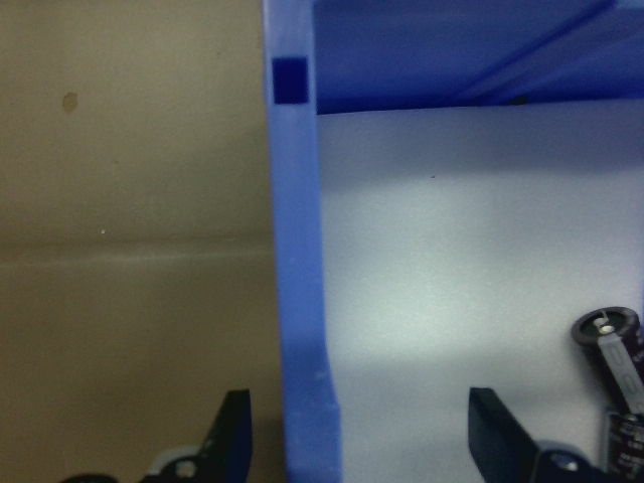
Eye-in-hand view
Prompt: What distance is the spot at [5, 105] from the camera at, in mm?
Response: The spot at [5, 105] sits about 227 millimeters away.

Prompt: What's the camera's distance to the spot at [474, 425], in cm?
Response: I'd estimate 14.3 centimeters.

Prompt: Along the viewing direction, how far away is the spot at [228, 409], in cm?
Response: That's 13.7 centimeters.

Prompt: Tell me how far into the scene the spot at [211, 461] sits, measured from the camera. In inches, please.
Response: 4.4 inches or so.

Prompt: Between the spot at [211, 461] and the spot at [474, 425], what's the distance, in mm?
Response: It comes to 80 millimeters.

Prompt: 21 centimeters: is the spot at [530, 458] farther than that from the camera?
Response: No

